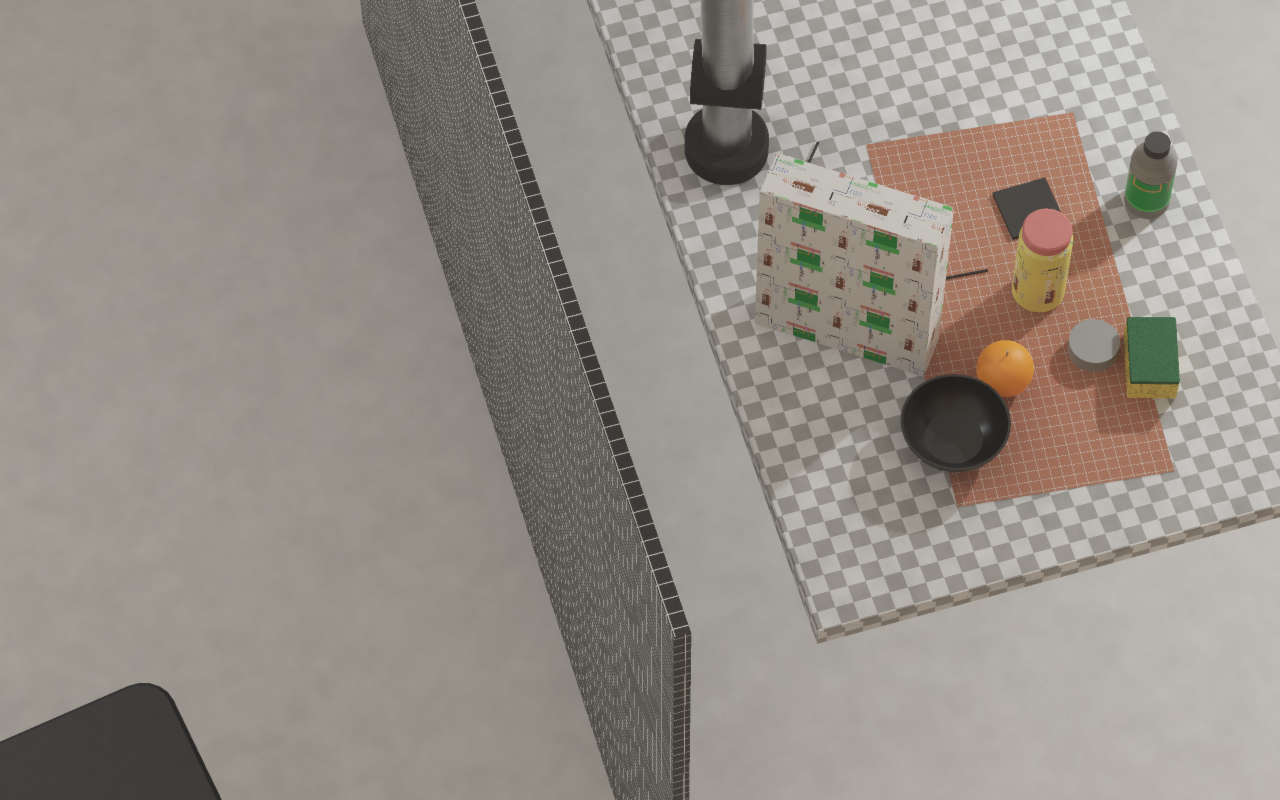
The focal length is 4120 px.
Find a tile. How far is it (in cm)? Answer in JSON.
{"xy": [1023, 203], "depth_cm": 481.8}
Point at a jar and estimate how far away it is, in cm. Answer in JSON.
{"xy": [1042, 260], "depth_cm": 464.6}
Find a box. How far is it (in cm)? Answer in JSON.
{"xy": [851, 264], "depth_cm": 455.9}
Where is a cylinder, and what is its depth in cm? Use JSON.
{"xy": [1093, 345], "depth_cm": 470.4}
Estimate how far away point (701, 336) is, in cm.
574.2
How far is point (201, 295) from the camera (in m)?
5.78
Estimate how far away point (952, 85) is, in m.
4.91
